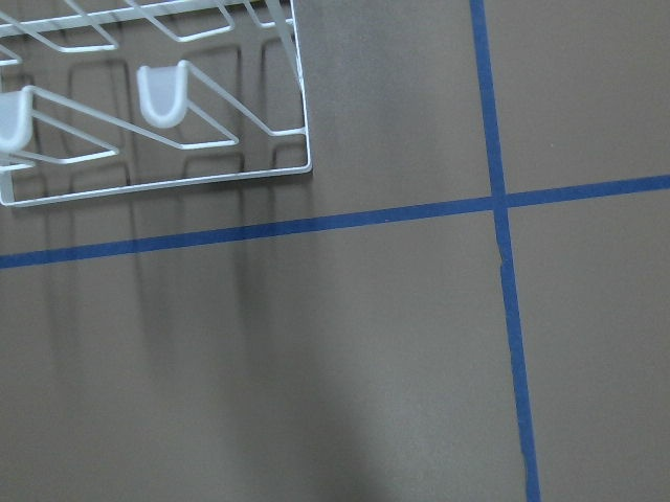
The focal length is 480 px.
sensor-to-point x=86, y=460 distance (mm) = 360
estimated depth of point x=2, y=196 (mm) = 358
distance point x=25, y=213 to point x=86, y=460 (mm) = 190
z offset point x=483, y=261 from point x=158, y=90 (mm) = 155
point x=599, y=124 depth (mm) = 344
